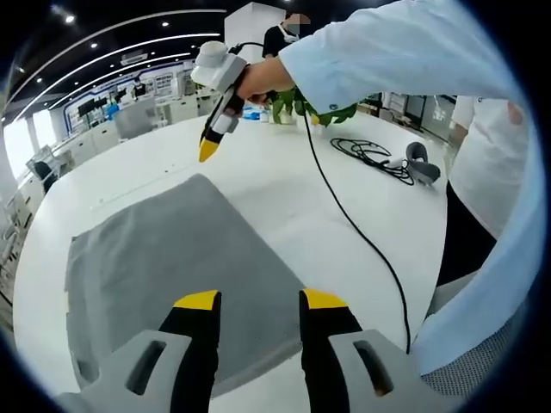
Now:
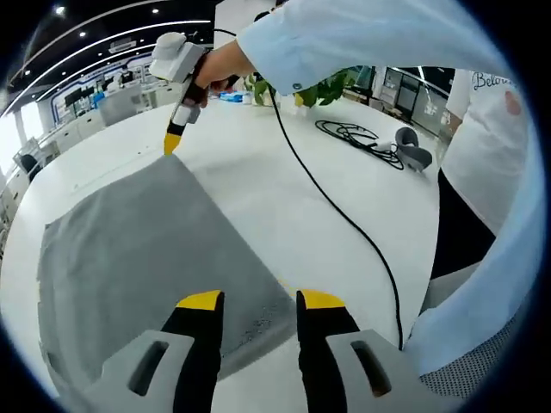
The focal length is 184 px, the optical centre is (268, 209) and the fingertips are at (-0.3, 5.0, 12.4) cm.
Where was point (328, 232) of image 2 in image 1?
[346, 248]
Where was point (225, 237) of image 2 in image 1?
[260, 254]
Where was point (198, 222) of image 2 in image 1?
[234, 241]
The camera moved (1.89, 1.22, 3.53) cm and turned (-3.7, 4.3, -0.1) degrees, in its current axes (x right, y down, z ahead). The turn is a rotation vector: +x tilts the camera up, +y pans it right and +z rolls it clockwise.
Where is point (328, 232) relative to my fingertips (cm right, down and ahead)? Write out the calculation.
Match in image 1: (346, 248)
Lens distortion: small
Without the rotation = (346, 248) rotated by (3.7, -4.3, 0.1) degrees = (329, 235)
Disparity in y = 235 - 232 = 3 px, too small to triangulate
Estimated depth ≈ 22.6 cm
Right of the camera ≈ 7.7 cm
Down from the camera ≈ 3.0 cm
From the fingertips = (right, down, depth) - fingertips = (7.7, 3.0, 22.6) - (-0.3, 5.0, 12.4) = (8.0, -2.0, 10.2) cm
Between the fingers? no
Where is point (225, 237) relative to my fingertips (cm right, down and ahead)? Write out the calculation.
Match in image 1: (260, 254)
Lens distortion: too large to triangulate
Estimated depth ≈ 20.8 cm
Right of the camera ≈ -5.1 cm
Down from the camera ≈ 3.2 cm
From the fingertips = (right, down, depth) - fingertips = (-5.1, 3.2, 20.8) - (-0.3, 5.0, 12.4) = (-4.8, -1.8, 8.4) cm
Between the fingers? no
